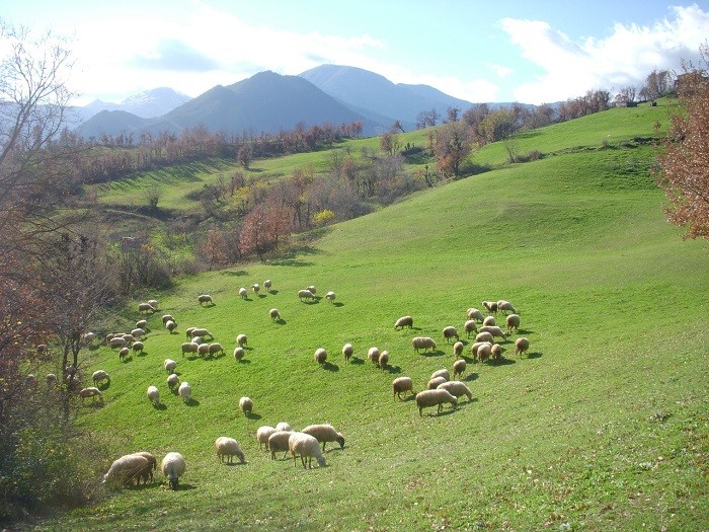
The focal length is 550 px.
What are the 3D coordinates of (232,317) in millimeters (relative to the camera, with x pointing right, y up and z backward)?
(-12009, -5083, -53812)

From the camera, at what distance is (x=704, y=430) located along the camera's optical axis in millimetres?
14125

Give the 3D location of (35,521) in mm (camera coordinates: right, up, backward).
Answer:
(-8277, -6632, -14211)

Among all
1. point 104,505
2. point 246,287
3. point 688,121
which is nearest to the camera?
point 104,505

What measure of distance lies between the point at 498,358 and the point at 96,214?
23.9 m

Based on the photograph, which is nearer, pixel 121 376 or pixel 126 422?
pixel 126 422

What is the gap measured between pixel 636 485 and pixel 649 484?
0.26 meters

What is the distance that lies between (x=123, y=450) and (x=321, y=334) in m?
19.6

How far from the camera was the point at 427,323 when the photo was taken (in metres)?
41.9

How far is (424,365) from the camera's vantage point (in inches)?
1314

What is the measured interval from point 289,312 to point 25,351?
35000 millimetres

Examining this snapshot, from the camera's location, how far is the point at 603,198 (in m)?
79.5

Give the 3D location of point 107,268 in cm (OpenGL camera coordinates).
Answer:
(-2121, -17, -4703)

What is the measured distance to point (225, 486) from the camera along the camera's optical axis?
18.4 meters

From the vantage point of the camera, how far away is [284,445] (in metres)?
22.7

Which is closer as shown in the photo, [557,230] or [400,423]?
[400,423]

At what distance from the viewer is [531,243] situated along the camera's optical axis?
2648 inches

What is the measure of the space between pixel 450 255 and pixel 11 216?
56.4 m

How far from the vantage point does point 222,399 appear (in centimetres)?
3300

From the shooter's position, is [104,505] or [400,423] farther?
[400,423]

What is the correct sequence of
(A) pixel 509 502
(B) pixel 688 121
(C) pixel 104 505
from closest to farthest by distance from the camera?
(A) pixel 509 502, (C) pixel 104 505, (B) pixel 688 121

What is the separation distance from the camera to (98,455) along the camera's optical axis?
66.4 feet

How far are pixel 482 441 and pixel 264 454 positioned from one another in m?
9.81
